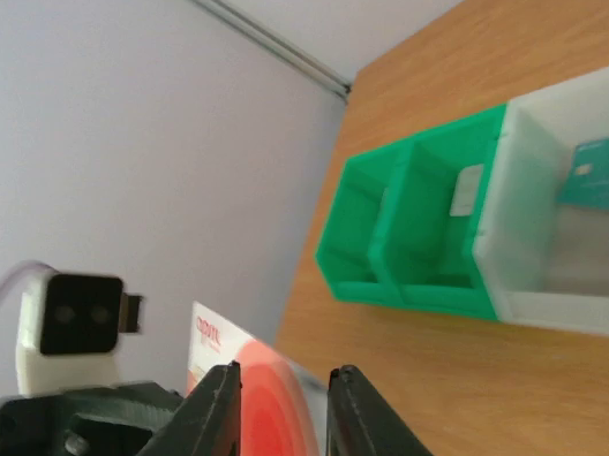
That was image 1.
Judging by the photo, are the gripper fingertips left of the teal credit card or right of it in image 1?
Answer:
left
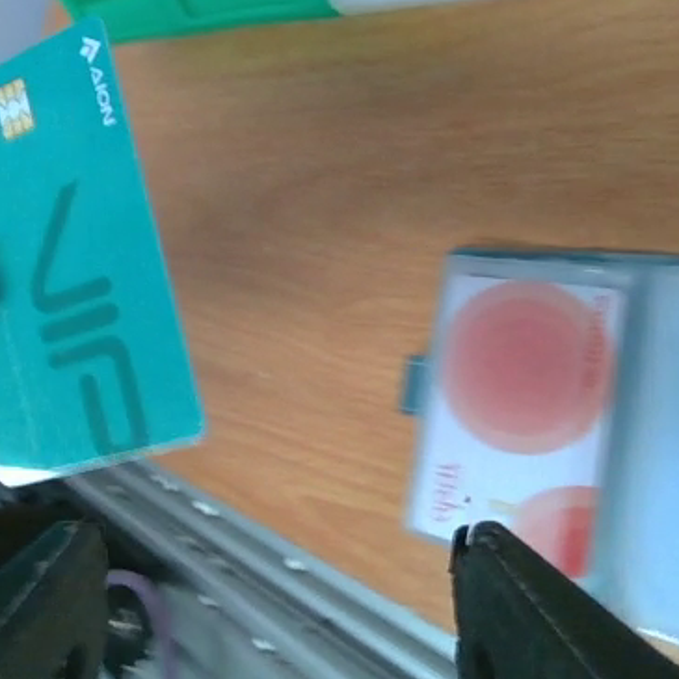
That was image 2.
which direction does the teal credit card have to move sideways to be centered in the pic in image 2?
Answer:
right
